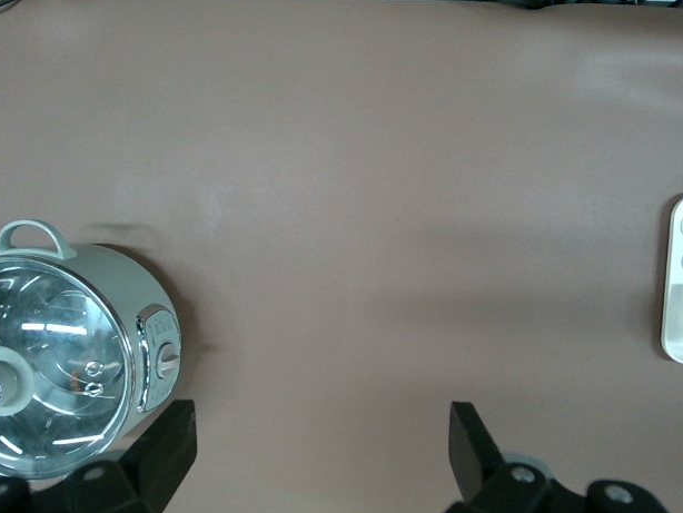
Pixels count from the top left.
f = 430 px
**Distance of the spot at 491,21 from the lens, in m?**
0.525 m

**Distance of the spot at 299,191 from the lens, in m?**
0.556 m

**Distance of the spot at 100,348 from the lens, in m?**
0.502 m

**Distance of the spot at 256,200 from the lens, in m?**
0.559 m

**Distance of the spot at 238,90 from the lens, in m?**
0.547 m

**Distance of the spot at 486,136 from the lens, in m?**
0.538 m

